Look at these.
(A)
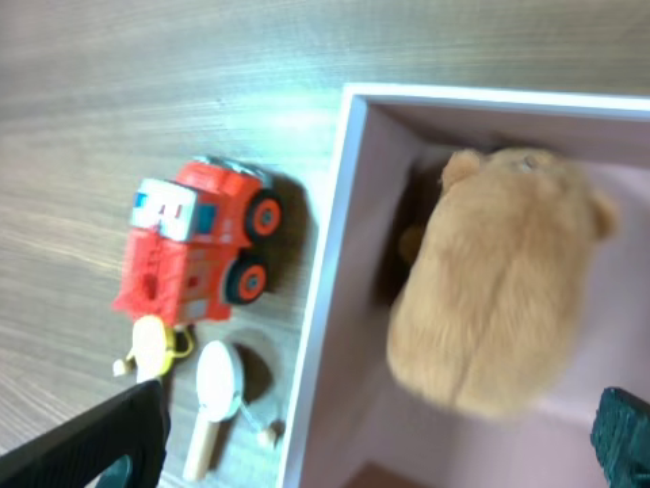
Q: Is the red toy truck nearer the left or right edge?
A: left
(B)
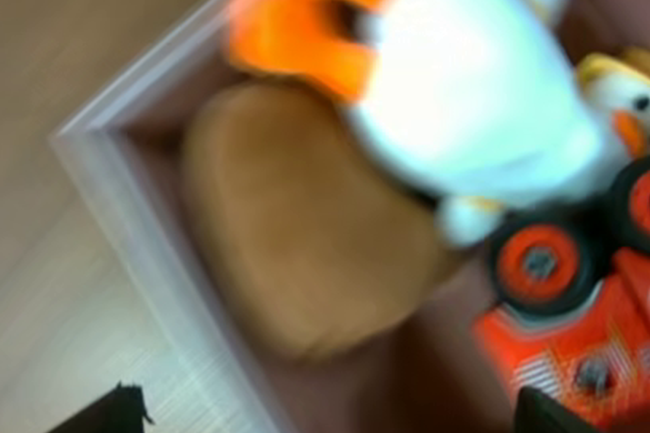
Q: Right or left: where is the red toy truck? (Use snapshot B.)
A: right
